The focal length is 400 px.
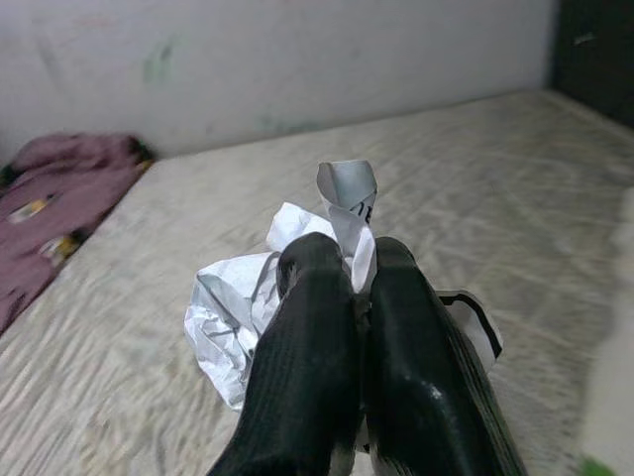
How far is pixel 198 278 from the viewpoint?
11.6cm

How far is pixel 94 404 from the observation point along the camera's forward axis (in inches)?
22.60

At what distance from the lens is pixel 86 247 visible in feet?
3.119

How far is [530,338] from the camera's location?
519 millimetres

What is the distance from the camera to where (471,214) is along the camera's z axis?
76.1 cm

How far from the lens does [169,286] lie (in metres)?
0.762

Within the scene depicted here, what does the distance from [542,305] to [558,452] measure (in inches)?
8.13

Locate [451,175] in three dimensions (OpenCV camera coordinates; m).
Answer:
(0.297, -0.133, 0.889)

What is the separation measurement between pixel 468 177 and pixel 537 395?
1.704 ft

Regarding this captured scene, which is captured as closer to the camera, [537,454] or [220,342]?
[220,342]

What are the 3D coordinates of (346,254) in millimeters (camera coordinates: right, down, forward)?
(6, 4, 84)

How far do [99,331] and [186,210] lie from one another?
37.6cm

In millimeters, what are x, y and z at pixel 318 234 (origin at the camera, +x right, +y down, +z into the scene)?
(0, 0, 87)

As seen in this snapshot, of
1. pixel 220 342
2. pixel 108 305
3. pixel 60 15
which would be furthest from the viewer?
pixel 60 15

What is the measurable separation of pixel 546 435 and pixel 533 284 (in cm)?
23.4

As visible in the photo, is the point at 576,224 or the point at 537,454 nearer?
the point at 537,454

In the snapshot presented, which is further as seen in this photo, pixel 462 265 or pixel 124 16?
pixel 124 16

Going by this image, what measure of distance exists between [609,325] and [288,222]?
1.863 feet

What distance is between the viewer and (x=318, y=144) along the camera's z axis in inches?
45.90

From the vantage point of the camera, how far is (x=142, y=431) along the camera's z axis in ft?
1.709

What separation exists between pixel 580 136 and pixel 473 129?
0.238 metres

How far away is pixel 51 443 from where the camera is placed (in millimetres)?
536

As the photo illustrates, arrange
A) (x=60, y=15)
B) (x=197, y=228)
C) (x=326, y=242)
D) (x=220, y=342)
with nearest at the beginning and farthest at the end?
1. (x=326, y=242)
2. (x=220, y=342)
3. (x=197, y=228)
4. (x=60, y=15)
